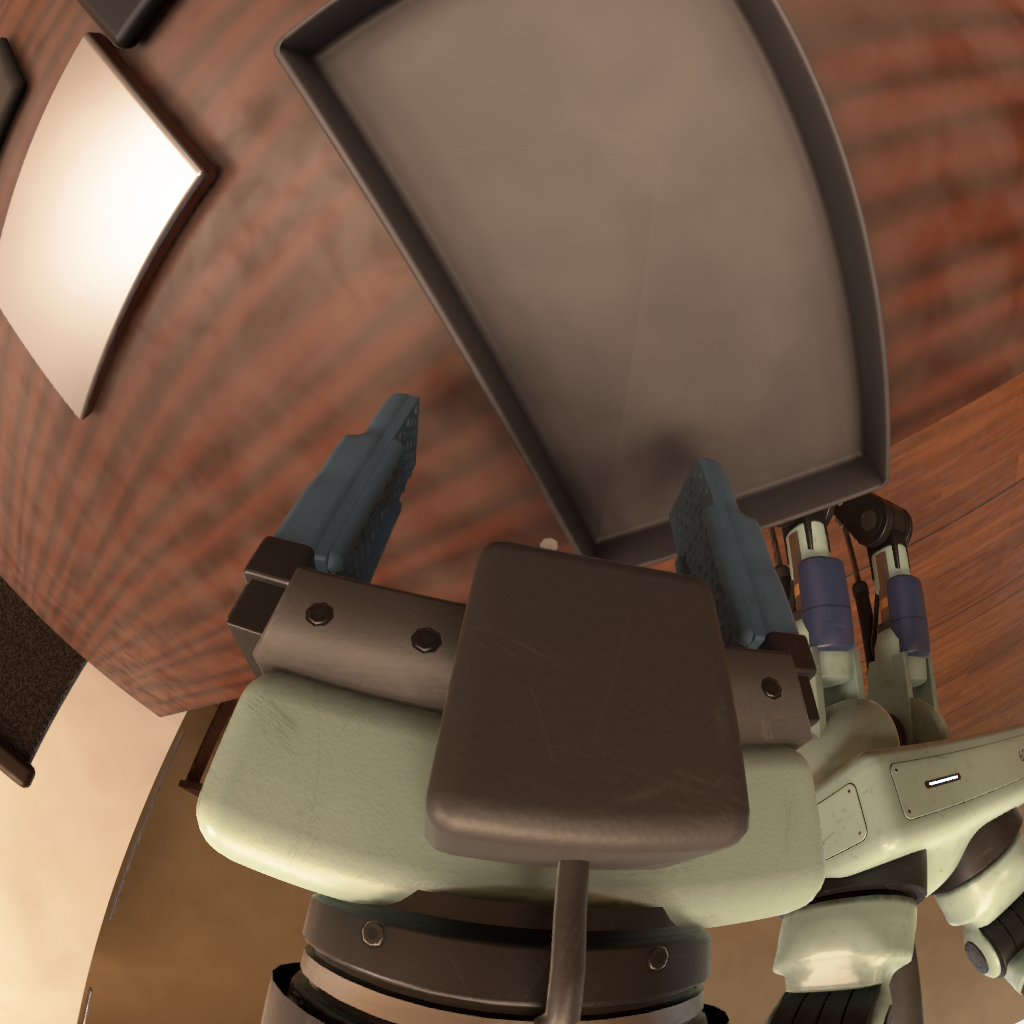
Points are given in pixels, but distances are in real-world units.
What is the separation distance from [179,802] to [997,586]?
4.41 metres

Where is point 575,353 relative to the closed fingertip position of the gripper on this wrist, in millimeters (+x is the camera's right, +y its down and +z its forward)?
(9, -38, 1)

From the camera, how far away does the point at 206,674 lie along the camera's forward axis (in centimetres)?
39.1

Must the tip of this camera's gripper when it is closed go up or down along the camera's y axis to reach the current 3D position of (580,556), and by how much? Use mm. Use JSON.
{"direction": "down", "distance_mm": 24}

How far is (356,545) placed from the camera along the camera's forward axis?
110 mm

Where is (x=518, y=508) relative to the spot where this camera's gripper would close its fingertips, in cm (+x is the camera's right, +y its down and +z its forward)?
(-1.1, 1.7, 5.2)

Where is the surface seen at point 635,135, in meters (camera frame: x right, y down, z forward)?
(0.039, -0.118, 0.107)

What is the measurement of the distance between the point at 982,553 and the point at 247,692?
80.24 inches

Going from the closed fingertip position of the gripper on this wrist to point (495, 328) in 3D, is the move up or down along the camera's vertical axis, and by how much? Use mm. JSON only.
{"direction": "up", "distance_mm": 47}

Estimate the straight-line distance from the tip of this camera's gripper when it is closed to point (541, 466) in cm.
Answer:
1.6

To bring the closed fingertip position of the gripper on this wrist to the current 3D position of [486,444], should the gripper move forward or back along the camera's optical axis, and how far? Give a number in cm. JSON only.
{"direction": "forward", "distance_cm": 3.3}

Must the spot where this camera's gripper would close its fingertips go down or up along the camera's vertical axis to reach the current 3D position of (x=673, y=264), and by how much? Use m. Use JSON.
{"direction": "up", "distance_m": 0.064}

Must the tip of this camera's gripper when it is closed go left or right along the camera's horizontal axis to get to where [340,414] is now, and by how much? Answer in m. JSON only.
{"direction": "left", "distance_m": 0.088}

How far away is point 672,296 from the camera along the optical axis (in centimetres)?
14.0

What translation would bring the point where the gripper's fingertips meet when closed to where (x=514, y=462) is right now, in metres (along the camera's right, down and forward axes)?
(-0.013, -0.002, 0.037)

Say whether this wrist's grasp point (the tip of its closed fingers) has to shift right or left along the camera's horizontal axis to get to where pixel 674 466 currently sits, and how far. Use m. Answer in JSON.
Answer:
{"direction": "right", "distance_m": 0.053}

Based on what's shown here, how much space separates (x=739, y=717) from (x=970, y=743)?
50.8 cm

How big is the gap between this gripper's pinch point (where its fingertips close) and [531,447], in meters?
0.01

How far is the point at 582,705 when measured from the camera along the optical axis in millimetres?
41

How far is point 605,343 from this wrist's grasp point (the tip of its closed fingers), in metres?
0.04
